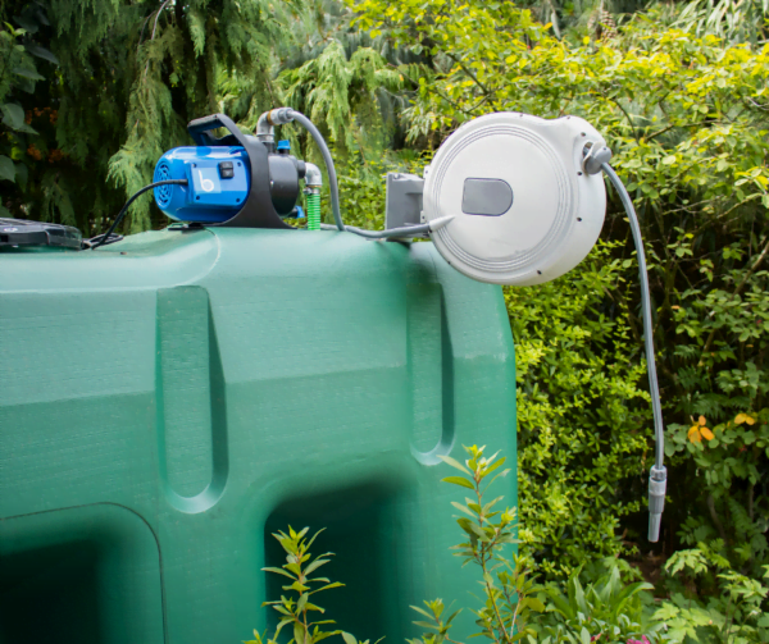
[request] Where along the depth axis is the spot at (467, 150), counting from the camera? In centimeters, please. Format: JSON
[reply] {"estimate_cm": 197}
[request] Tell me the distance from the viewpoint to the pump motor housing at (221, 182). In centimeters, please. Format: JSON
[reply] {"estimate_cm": 202}
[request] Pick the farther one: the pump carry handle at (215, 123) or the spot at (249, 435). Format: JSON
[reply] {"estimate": "pump carry handle at (215, 123)"}
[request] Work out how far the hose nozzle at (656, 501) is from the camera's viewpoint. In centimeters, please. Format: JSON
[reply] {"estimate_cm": 202}
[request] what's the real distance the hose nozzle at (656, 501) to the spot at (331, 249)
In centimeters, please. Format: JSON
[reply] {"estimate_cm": 90}
